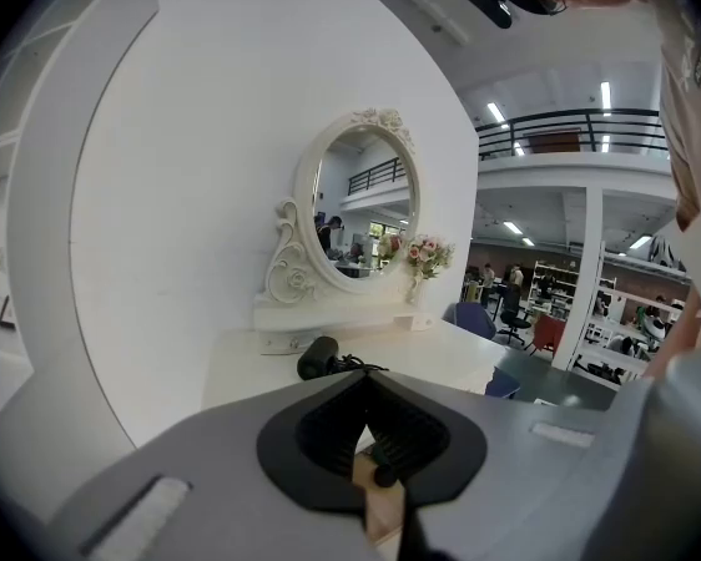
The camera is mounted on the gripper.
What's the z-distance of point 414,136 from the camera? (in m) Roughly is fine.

The distance between the lens and point 414,136 is 0.71 meters.

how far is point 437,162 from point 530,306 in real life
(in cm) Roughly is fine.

The distance from point 530,306 to point 437,162 is 651 centimeters.

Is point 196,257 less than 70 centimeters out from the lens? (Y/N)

Y

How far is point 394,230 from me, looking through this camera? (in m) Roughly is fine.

The estimated depth of point 394,230 from the camera is 0.79 meters.

